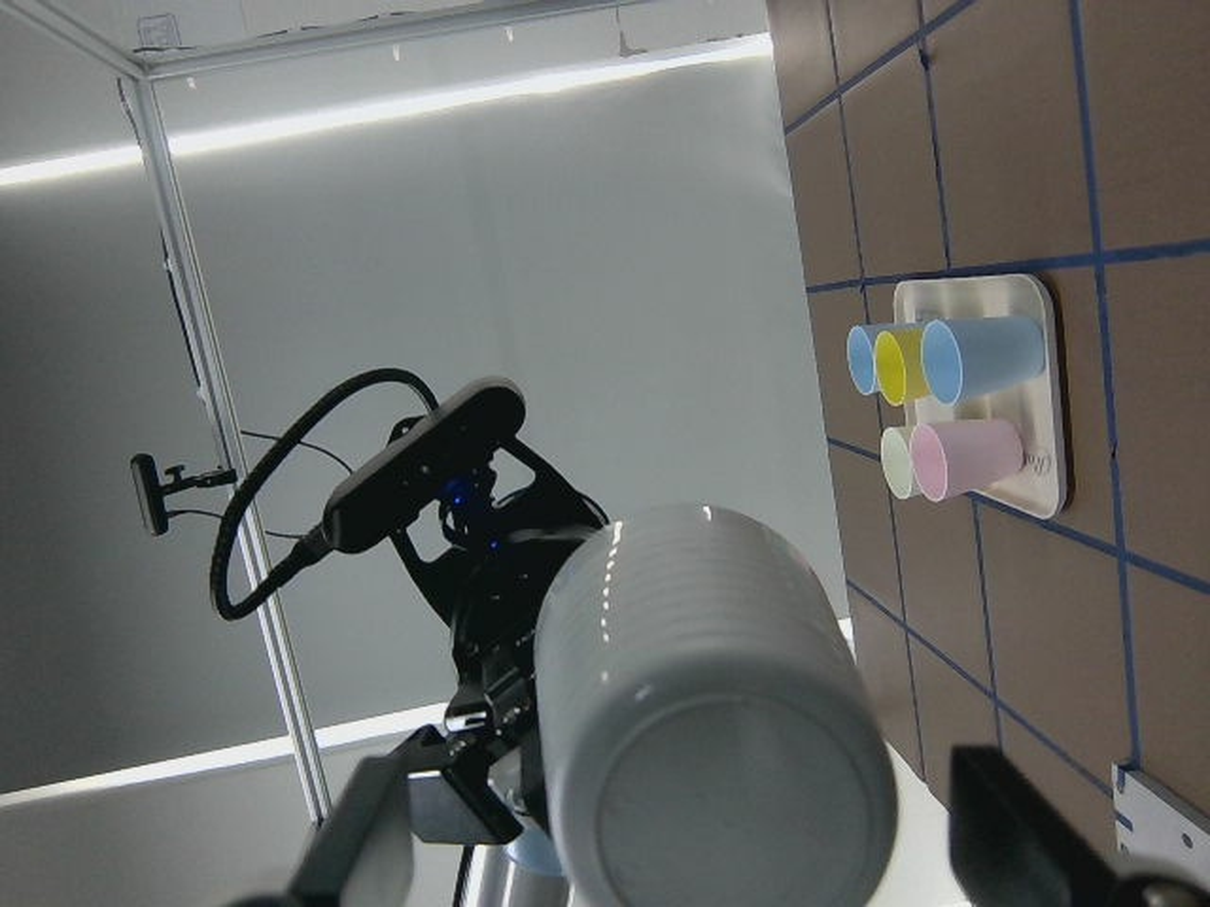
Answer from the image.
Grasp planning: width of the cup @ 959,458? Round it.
I'd estimate 6 cm.
